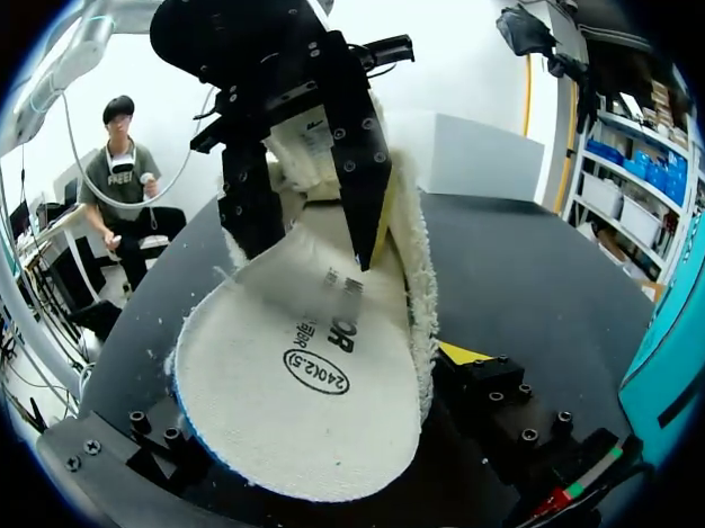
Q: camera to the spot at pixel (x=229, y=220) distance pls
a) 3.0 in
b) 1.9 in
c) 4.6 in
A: c) 4.6 in
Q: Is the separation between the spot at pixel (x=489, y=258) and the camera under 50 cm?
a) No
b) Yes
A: b) Yes
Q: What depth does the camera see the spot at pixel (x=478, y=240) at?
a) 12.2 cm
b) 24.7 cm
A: b) 24.7 cm
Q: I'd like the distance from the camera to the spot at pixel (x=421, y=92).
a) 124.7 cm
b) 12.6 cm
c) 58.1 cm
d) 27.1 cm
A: a) 124.7 cm
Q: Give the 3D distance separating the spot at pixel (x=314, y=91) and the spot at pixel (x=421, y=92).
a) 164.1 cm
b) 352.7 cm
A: a) 164.1 cm
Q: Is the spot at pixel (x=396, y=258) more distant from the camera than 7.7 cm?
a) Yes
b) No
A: a) Yes
